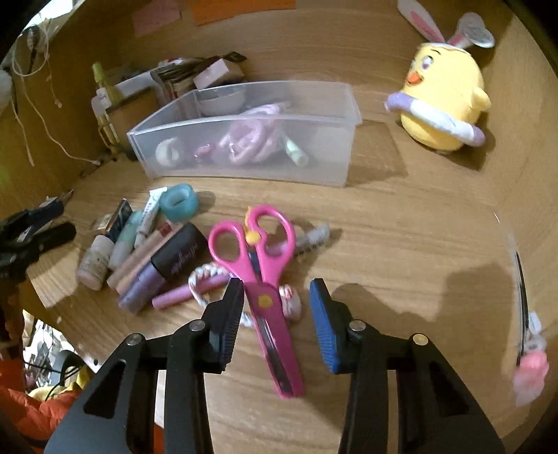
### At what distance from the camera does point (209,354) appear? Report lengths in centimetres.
Depth: 6.4 cm.

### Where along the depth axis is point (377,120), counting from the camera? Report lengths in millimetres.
316 mm or so.

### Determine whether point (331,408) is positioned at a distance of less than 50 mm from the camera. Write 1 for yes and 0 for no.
0

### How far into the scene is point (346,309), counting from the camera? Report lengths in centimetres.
The camera is 8.7 cm from point (346,309).

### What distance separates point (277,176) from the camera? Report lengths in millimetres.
The depth is 217 mm.

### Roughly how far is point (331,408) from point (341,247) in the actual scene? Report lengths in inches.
They're about 4.6 in apart.

